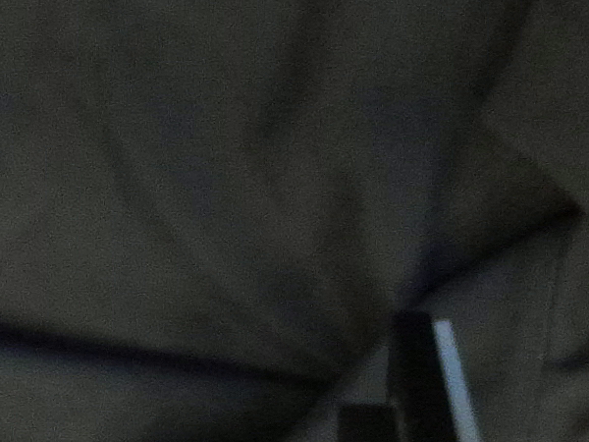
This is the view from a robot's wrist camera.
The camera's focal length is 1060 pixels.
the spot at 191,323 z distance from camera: 268 mm.
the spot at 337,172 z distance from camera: 240 mm.
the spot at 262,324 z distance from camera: 259 mm.
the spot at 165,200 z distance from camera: 263 mm.
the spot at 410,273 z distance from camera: 231 mm.
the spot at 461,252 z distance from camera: 227 mm.
